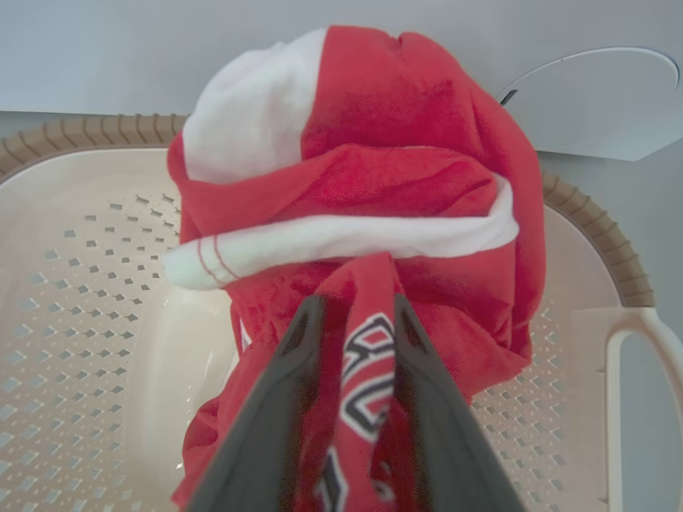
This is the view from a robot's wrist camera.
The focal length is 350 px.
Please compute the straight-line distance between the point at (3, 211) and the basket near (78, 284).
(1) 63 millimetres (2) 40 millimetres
1
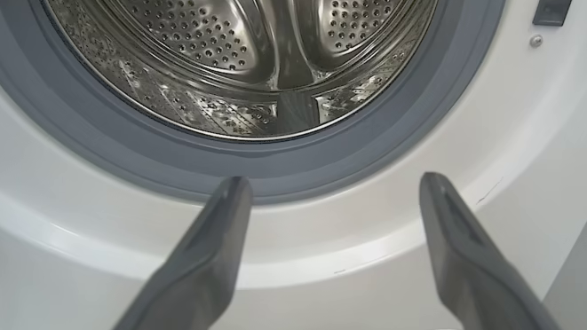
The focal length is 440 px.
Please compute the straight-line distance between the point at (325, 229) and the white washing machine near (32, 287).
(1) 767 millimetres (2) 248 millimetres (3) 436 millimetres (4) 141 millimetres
2
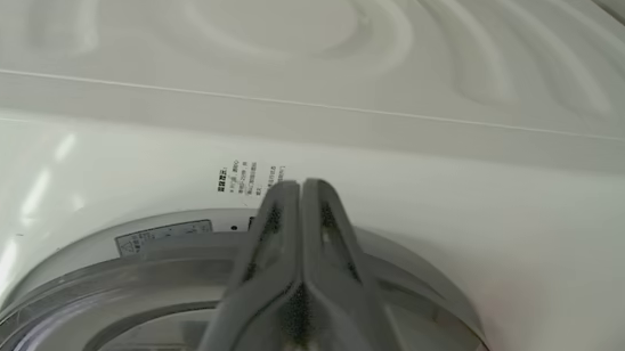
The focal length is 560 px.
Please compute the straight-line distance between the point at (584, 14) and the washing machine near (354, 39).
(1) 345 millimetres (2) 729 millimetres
1
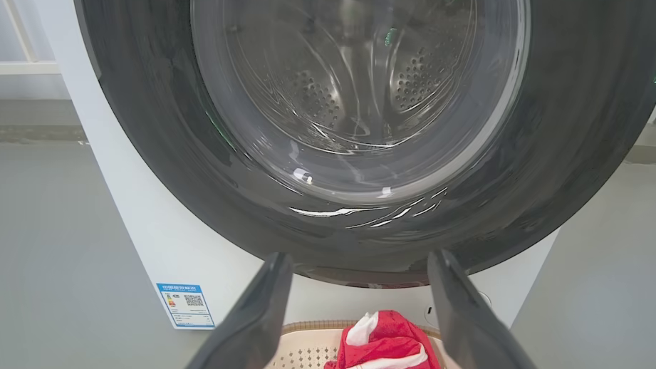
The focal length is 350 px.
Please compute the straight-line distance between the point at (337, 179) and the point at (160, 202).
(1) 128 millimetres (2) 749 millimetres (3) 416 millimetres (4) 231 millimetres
4
